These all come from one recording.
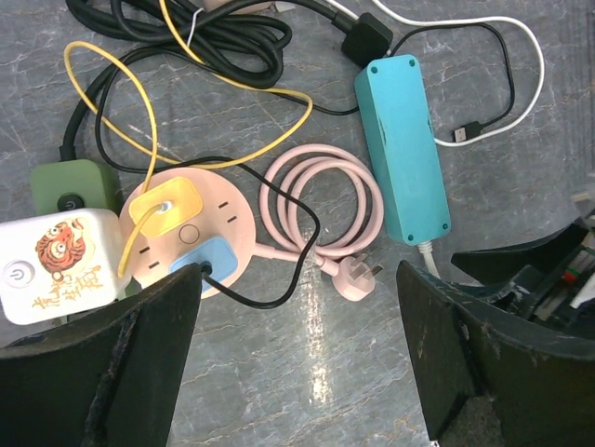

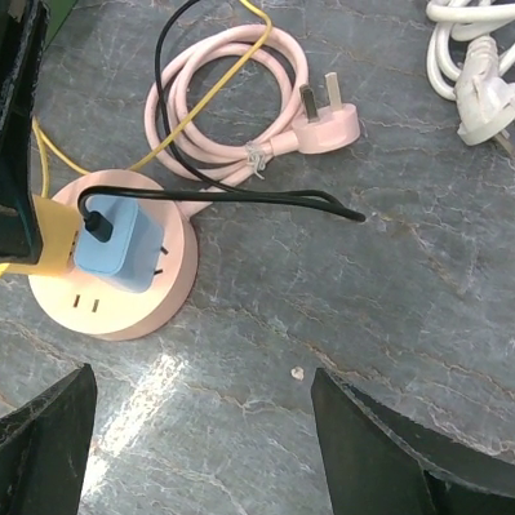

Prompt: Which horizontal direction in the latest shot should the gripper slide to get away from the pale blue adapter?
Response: right

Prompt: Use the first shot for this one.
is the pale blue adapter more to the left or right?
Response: right

